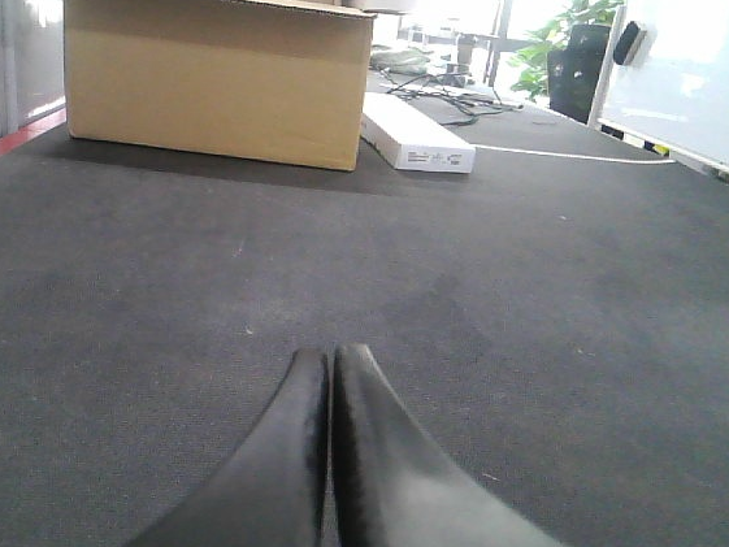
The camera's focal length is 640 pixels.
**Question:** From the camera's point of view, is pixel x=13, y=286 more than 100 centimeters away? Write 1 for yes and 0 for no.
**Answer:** 0

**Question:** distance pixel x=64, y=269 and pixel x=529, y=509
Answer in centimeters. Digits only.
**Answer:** 42.5

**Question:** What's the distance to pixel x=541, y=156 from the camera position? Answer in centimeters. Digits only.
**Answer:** 134.7

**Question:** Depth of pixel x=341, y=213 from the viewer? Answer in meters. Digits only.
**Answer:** 0.818

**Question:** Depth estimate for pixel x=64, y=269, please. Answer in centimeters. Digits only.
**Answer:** 56.1

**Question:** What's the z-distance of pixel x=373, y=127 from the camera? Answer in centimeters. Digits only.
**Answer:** 121.2

